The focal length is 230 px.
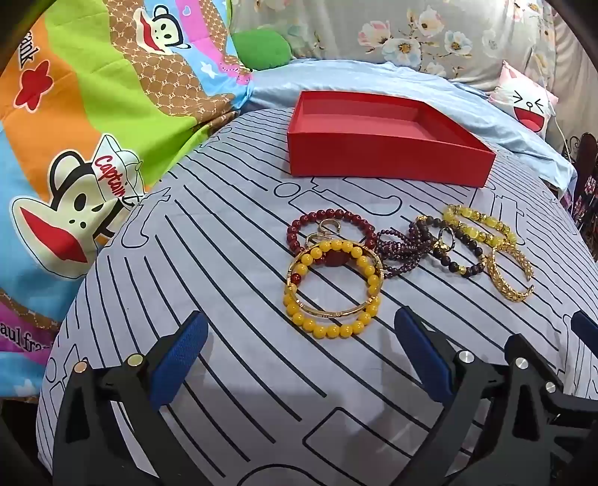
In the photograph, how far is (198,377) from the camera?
10.8 centimetres

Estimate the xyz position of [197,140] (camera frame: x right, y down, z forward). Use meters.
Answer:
(-0.186, -0.187, 0.362)

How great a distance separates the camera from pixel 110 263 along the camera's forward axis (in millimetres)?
164

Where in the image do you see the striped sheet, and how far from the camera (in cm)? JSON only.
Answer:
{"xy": [232, 239], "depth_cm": 17.9}

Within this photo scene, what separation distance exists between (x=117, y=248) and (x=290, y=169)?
8.07 inches

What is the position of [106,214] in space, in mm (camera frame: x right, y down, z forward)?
(-267, -39, 234)

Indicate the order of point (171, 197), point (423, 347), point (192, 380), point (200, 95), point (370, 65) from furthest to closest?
point (370, 65) > point (200, 95) > point (171, 197) > point (192, 380) > point (423, 347)

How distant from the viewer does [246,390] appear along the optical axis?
0.342 feet

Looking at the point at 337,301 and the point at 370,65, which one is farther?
the point at 370,65

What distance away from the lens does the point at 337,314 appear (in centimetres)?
12.8

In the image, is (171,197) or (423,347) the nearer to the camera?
(423,347)

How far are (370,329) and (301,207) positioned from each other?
0.393 feet

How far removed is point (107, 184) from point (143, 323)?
23.4 cm

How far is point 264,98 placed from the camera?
49.8cm

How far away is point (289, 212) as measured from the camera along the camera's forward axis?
0.198 metres

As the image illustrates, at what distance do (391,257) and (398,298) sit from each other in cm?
3.3

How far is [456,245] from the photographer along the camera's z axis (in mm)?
164

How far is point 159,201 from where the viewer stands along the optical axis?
222 mm
